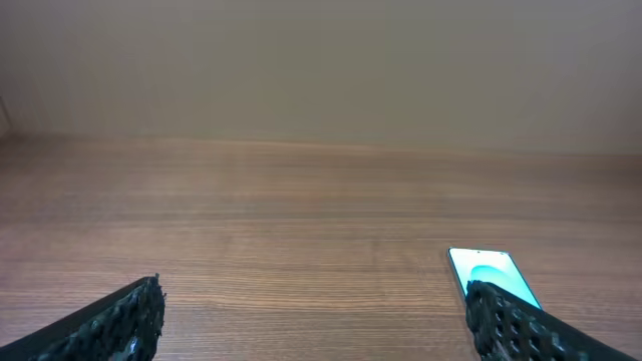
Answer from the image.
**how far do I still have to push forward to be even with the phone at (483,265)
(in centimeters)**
20.5 cm.

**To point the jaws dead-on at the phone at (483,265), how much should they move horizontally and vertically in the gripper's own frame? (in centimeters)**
17.5 cm right, 16.4 cm down.

